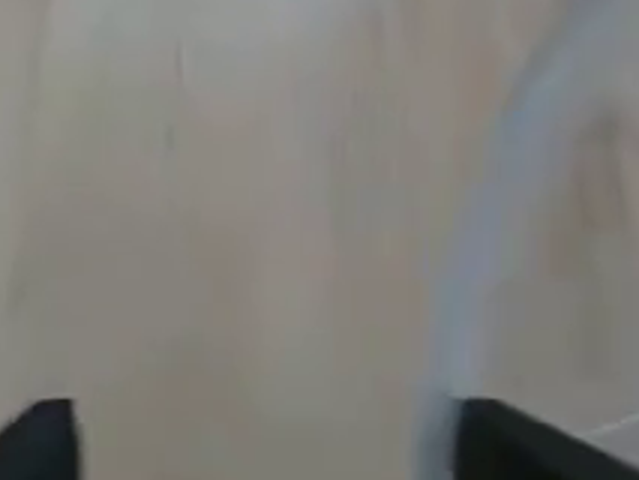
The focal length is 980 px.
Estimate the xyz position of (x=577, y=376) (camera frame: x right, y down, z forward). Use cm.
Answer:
(4.8, 2.6, 19.2)

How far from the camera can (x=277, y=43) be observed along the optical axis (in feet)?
0.710

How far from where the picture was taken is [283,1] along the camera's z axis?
0.730ft

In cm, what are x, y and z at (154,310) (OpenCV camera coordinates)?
(-3.1, 1.3, 18.0)

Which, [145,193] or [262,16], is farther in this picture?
[262,16]

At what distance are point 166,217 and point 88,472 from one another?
0.053 m

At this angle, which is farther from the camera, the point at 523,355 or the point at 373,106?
the point at 373,106

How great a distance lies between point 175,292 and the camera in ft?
0.599

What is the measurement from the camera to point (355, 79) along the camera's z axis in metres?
0.216

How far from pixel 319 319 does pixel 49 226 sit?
0.055 metres

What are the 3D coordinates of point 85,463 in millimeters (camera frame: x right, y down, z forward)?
(-41, 39, 163)

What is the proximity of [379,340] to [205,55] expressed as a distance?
0.073 meters

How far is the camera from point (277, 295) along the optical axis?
187 millimetres

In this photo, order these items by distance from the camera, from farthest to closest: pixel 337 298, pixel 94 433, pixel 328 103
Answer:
1. pixel 328 103
2. pixel 337 298
3. pixel 94 433

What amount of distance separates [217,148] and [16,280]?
0.164 ft

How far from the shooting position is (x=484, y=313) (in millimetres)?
195

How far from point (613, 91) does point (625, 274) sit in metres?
0.046

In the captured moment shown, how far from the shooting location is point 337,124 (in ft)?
0.686

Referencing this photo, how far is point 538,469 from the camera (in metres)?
0.089

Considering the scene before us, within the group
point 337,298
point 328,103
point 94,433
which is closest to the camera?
point 94,433

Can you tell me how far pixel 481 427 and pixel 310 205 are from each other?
0.101 metres

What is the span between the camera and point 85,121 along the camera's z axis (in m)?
0.197

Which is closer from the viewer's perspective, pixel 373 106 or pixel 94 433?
pixel 94 433
